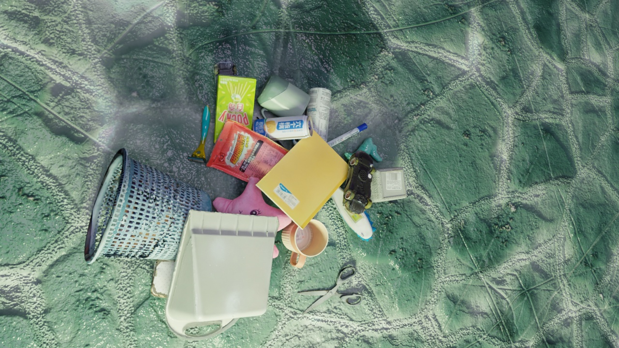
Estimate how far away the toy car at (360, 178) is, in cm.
104.8
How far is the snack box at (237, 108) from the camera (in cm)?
102.0
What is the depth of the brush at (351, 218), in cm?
108.6
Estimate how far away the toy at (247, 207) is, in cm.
101.6
